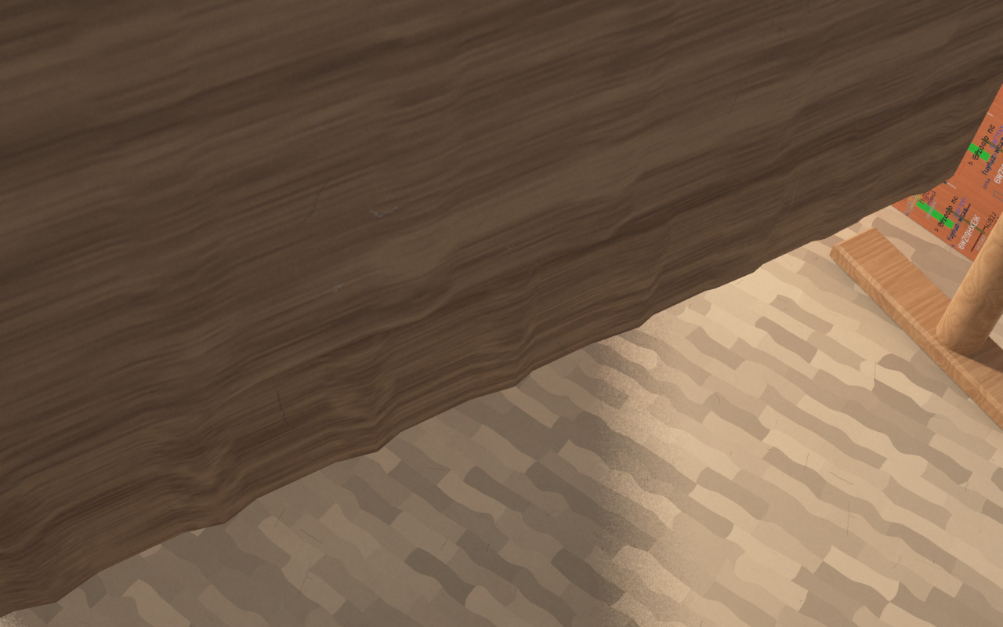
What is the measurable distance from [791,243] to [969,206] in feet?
0.71

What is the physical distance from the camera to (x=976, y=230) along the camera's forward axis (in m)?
0.61

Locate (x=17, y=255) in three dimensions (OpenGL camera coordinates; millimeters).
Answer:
(-85, 10, -197)

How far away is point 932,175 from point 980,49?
0.14 metres

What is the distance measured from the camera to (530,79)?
234mm

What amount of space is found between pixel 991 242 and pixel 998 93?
8.8cm

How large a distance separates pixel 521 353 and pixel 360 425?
0.06 meters

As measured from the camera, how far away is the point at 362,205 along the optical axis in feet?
0.77

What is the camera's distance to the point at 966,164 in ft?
1.94

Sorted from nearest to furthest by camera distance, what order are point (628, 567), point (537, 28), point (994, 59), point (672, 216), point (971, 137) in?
point (537, 28)
point (994, 59)
point (672, 216)
point (971, 137)
point (628, 567)

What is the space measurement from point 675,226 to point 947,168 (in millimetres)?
153

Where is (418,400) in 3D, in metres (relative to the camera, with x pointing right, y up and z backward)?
(-0.028, -0.029, -0.374)

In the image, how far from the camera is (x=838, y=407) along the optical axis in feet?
1.82

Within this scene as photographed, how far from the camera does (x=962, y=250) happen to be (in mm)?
621

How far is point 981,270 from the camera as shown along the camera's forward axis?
52.6 cm

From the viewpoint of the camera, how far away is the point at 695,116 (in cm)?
27.5

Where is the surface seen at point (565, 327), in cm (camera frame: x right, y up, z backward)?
(2.2, -0.5, -39.1)

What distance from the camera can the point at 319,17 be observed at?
195mm

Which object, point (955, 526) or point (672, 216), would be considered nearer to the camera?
point (672, 216)

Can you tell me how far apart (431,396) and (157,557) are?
0.19m

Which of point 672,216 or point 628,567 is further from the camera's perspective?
point 628,567

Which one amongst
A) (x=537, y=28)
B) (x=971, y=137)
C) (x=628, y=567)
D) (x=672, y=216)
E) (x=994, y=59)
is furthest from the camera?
(x=628, y=567)

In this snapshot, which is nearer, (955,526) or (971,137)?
(971,137)
